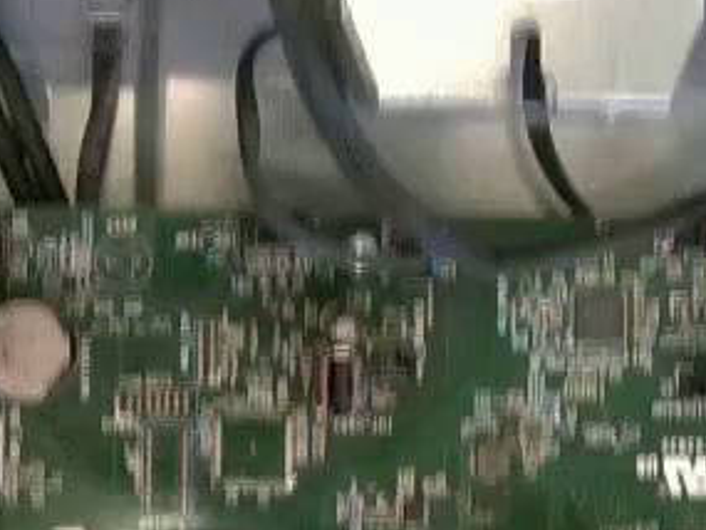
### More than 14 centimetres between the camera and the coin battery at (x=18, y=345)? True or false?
True

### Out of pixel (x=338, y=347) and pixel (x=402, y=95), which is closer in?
Pixel (x=402, y=95)

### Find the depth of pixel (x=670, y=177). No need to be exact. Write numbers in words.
Twenty-four centimetres

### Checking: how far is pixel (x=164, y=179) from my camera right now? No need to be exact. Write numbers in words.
Twenty-two centimetres

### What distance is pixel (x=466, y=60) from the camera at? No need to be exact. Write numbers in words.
Thirteen centimetres

